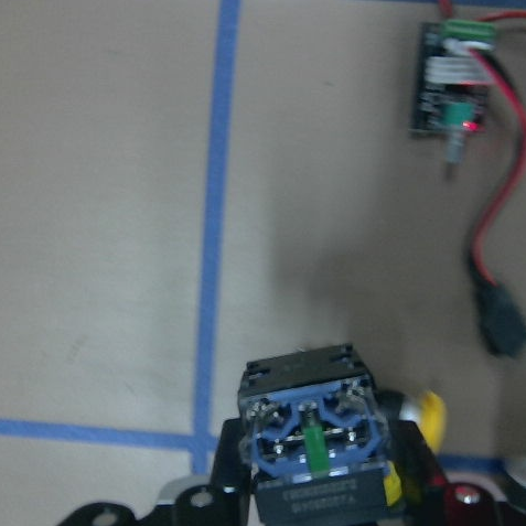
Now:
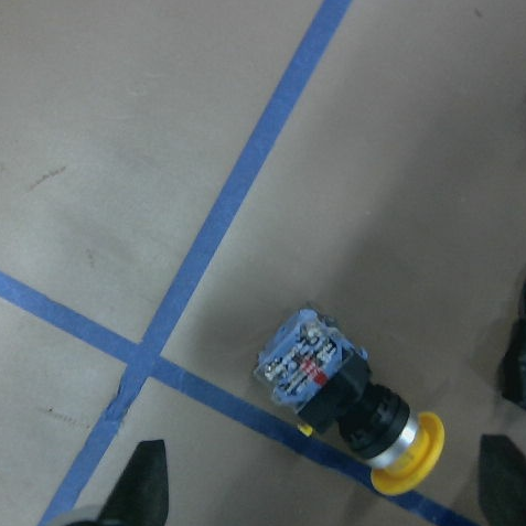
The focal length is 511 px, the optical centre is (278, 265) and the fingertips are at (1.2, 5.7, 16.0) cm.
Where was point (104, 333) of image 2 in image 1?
[164, 437]
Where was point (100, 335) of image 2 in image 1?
[162, 440]
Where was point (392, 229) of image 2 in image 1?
[336, 267]
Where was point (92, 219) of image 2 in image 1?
[120, 362]
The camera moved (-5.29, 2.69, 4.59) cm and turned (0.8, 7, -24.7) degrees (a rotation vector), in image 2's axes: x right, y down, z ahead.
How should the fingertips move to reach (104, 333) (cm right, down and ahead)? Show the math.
In image 1: (164, 437)
Lens distortion: small
With the camera's turn undone = (164, 437) rotated by (-0.8, -7, 24.7) degrees = (30, 372)
Disparity in x = 30 - 104 = -74 px
Pixels from centre = 30 - 278 = -248 px
Depth = (focal length · move right - pixels from centre · move ahead) / disparity = (511 · (-5.29) - (-248) · 4.59) / (-74) = (-2703.19 - (-1138.32)) / (-74) = -1564.87 / (-74) = 21.1 cm
Right of the camera = (x - centre x) · depth / focal length = (104 - 278) · 21.1 / 511 = -7.2 cm
Down from the camera = (y - centre y) · depth / focal length = (333 - 265) · 21.1 / 511 = 2.8 cm
Offset = (right, down, depth) - fingertips = (-7.2, 2.8, 21.1) - (1.2, 5.7, 16.0) = (-8.4, -2.9, 5.1) cm
Would closing now pinch that exact spot? no
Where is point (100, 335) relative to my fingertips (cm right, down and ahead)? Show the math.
In image 1: (162, 440)
Lens distortion: small
With the camera's turn undone = (162, 440) rotated by (-0.8, -7, 24.7) degrees = (27, 374)
Disparity in x = 27 - 100 = -73 px
Pixels from centre = 27 - 278 = -251 px
Depth = (focal length · move right - pixels from centre · move ahead) / disparity = (511 · (-5.29) - (-251) · 4.59) / (-73) = (-2703.19 - (-1152.09)) / (-73) = -1551.1 / (-73) = 21.2 cm
Right of the camera = (x - centre x) · depth / focal length = (100 - 278) · 21.2 / 511 = -7.4 cm
Down from the camera = (y - centre y) · depth / focal length = (335 - 265) · 21.2 / 511 = 2.9 cm
Offset = (right, down, depth) - fingertips = (-7.4, 2.9, 21.2) - (1.2, 5.7, 16.0) = (-8.6, -2.8, 5.2) cm
Would closing now pinch that exact spot? no
